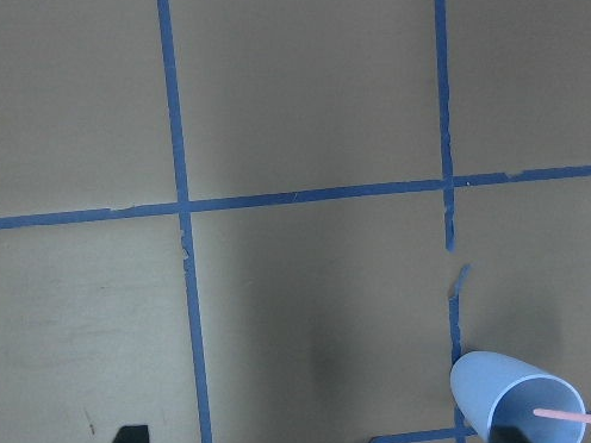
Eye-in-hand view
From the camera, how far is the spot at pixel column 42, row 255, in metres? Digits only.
0.474
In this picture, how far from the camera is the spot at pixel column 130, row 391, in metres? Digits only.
0.489
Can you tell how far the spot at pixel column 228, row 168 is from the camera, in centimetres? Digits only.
48.7
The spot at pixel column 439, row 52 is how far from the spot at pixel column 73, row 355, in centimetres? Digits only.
42.3
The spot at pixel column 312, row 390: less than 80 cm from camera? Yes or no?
Yes
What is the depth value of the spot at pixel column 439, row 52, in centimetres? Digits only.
50.2
